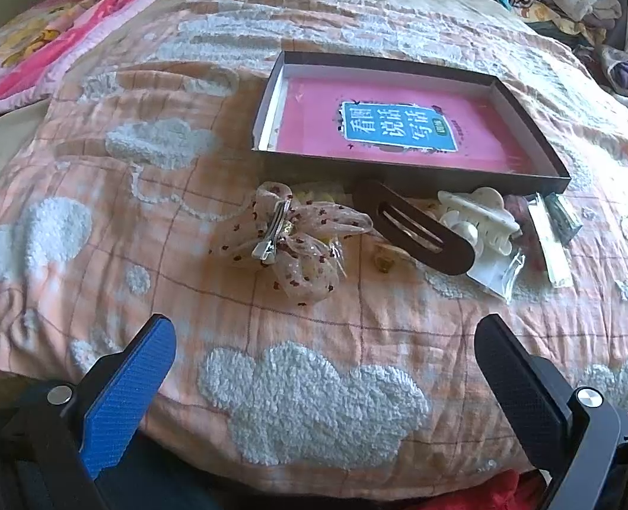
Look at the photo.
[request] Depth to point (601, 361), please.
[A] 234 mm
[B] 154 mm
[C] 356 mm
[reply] A
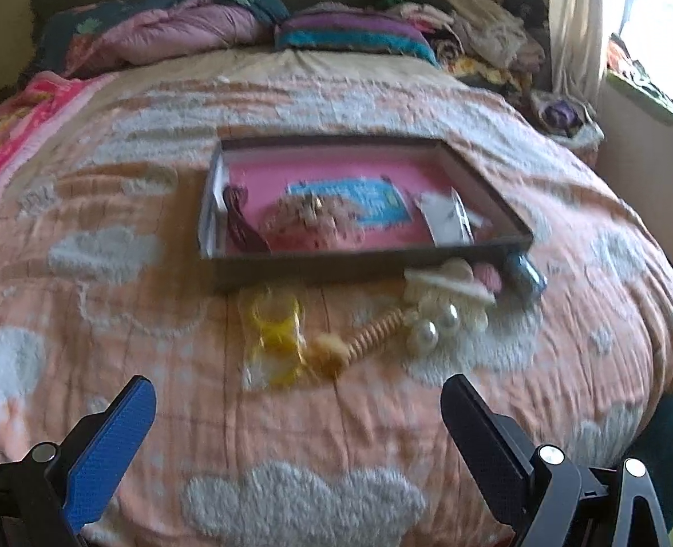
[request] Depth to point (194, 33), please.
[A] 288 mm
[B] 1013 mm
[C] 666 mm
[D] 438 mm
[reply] B
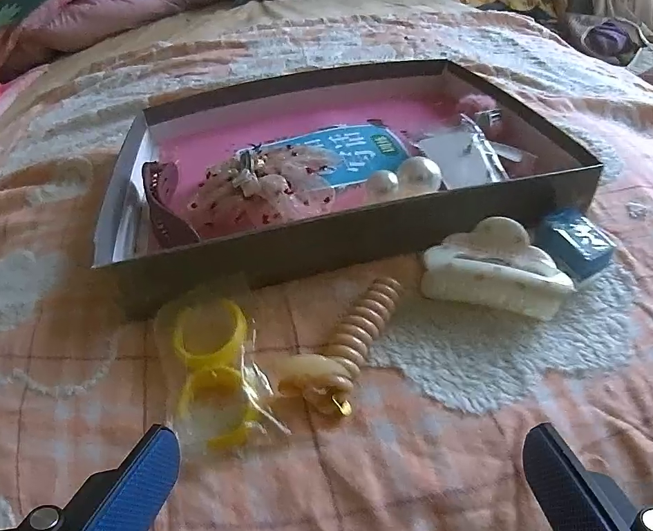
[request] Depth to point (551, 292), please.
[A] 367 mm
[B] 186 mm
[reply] B
